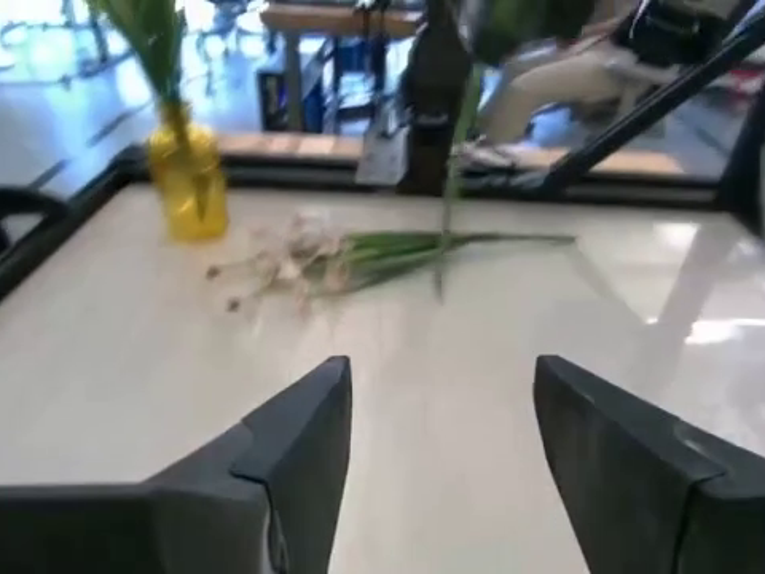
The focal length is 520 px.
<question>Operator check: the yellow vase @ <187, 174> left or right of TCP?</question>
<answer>Left</answer>
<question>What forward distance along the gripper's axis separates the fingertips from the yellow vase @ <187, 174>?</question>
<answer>392 mm</answer>
